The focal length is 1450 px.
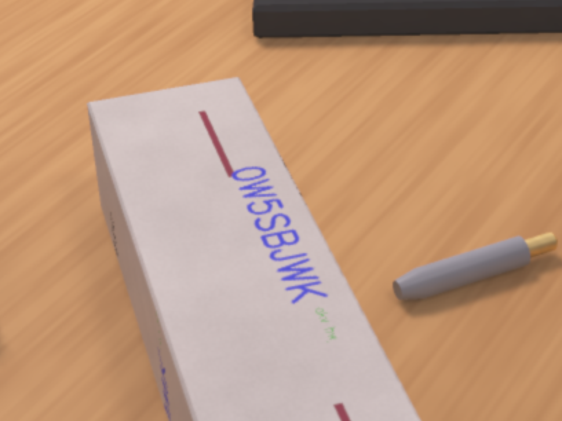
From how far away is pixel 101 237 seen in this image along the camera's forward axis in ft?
1.457

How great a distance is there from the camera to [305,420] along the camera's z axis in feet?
1.036

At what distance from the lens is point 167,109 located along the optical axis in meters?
0.430

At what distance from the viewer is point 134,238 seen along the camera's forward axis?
37.6cm

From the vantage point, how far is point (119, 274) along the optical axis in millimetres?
428

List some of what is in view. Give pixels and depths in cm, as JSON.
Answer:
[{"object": "plug", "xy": [471, 266], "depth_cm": 41.1}, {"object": "box", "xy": [269, 366], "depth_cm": 33.1}]

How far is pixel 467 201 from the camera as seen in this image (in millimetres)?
451

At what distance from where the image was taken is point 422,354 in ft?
1.285
